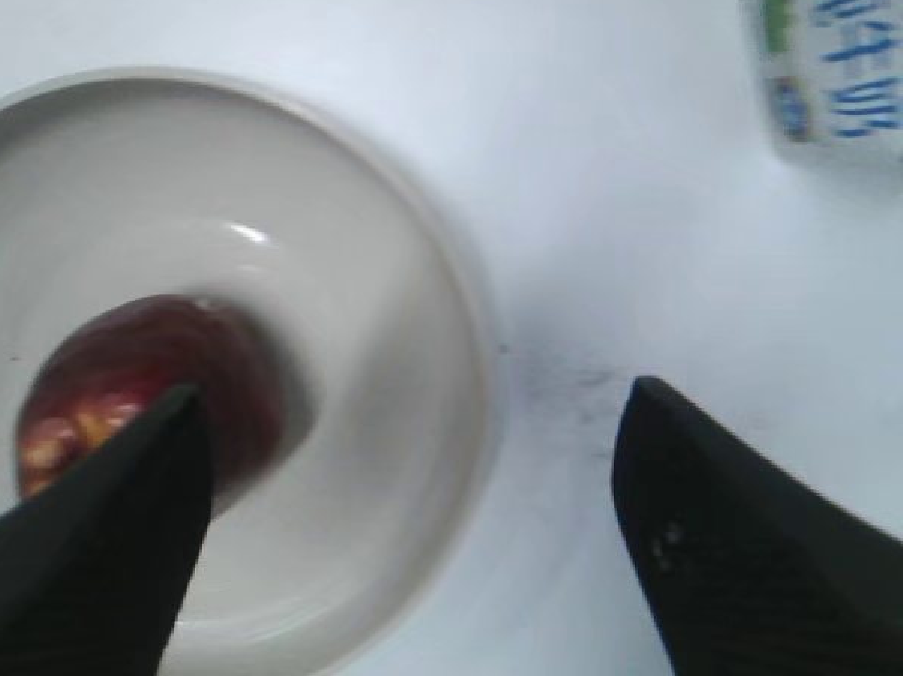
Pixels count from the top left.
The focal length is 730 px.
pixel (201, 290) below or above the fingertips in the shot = above
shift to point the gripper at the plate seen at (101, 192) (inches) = 4.0 left, 0.0 up
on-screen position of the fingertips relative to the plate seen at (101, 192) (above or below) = below
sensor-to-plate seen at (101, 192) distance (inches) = 9.6
